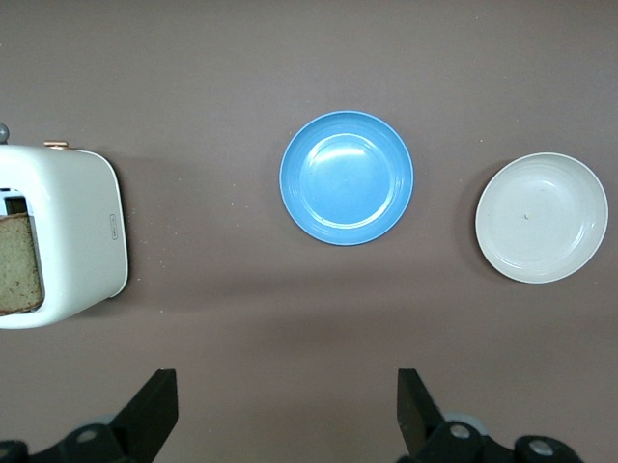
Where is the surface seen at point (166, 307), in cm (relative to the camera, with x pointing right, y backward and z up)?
(-23.9, -61.2, -11.7)

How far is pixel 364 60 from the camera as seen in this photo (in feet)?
1.816

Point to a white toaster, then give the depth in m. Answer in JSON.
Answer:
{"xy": [68, 235], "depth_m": 0.455}

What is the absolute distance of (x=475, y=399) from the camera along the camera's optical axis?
0.620m

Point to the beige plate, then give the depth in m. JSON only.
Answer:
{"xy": [541, 217], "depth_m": 0.567}

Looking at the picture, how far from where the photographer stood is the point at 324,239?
0.572m

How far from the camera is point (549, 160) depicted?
0.551 m

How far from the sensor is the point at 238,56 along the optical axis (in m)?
0.557

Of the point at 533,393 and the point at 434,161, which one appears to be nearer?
the point at 434,161

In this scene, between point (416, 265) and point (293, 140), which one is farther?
point (416, 265)

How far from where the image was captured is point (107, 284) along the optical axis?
540 millimetres

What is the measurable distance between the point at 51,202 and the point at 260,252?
283 millimetres

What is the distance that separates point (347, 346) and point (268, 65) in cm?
45.8

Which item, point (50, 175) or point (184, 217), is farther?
point (184, 217)

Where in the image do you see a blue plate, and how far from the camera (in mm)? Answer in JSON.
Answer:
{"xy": [346, 178], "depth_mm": 569}

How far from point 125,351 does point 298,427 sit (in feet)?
1.052

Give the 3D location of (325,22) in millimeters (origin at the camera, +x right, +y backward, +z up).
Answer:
(20, -548, 314)

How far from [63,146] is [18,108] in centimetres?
11.1

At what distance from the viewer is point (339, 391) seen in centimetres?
62.4

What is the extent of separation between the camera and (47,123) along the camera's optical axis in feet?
1.890
